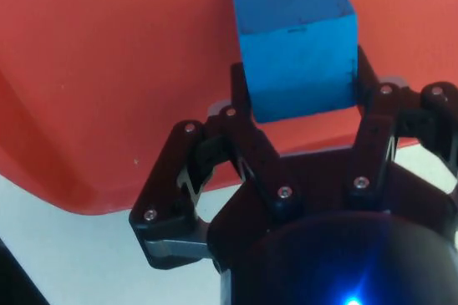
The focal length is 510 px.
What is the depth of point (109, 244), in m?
0.410
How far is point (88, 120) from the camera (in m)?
0.328
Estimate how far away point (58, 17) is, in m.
0.283
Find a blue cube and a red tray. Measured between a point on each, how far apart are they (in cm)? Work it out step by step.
Blue cube: at (293, 38), depth ≈ 19.5 cm
Red tray: at (84, 61), depth ≈ 30.0 cm
Difference in the image plane ≈ 11.0 cm
Depth difference = 30.0 - 19.5 = 10.5 cm
Distance = √(difference in the image plane² + depth difference²) = √(11.0² + 10.5²) = 15.2 cm
